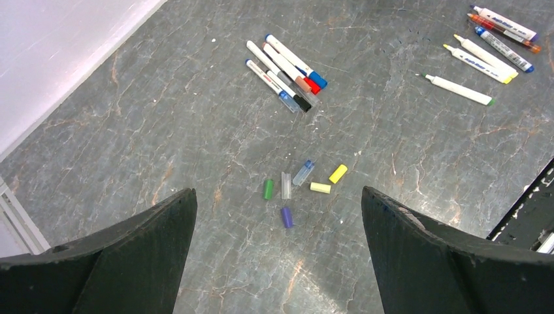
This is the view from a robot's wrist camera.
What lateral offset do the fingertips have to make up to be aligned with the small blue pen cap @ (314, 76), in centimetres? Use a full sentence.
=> Measured left/right from the fingertips, the small blue pen cap @ (314, 76) sits 5.9 cm right.
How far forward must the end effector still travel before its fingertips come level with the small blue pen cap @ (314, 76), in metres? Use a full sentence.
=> Moving straight along its axis, the tool tip reaches the level of the small blue pen cap @ (314, 76) after 0.323 m.
